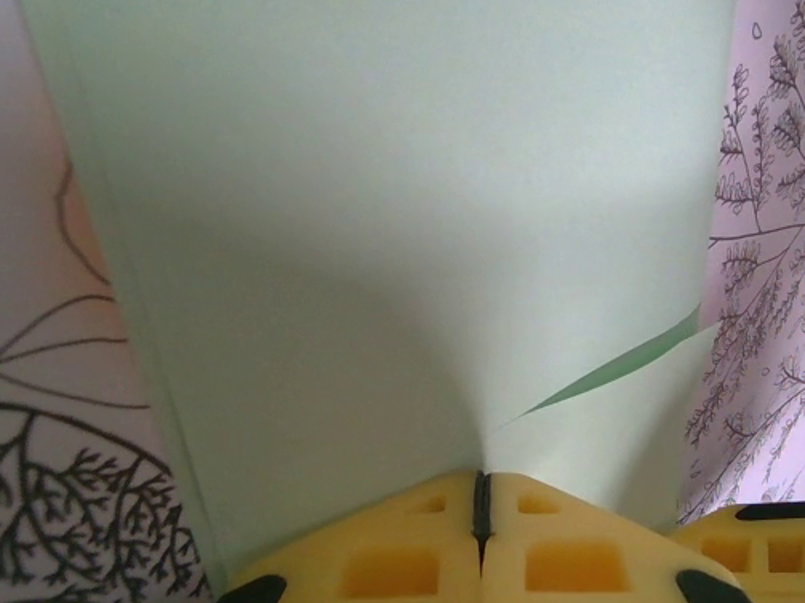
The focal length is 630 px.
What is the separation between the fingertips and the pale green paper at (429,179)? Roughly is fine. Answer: 5 cm
